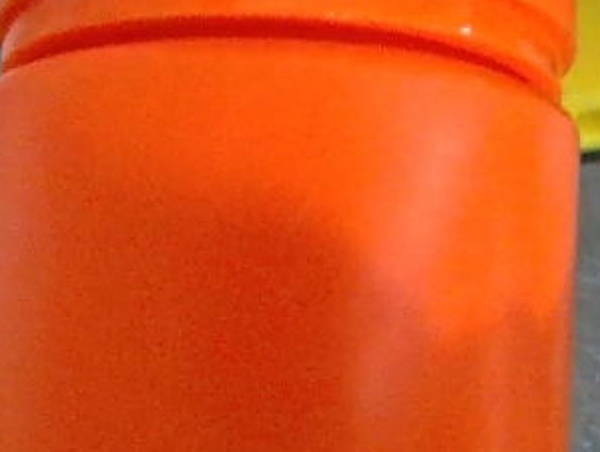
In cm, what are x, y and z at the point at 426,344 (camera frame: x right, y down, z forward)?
(0.8, 0.8, 5.3)

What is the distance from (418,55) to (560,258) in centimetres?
2.0

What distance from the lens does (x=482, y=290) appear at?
2.17 inches

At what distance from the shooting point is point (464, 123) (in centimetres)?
5.4

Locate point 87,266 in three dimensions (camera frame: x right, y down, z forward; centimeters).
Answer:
(-1.4, 0.3, 5.2)

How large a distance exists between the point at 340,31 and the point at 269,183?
12 mm

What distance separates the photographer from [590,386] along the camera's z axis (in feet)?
1.397

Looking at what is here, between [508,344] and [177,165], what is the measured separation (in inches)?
1.04

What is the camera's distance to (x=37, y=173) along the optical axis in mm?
54

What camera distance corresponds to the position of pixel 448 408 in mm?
54

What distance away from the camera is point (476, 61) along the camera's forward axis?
0.188ft

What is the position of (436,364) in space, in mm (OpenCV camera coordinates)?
(9, 9, 53)

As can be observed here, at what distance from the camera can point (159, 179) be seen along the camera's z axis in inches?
2.00

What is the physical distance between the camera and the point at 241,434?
0.165 ft

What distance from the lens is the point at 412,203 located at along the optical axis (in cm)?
5.2
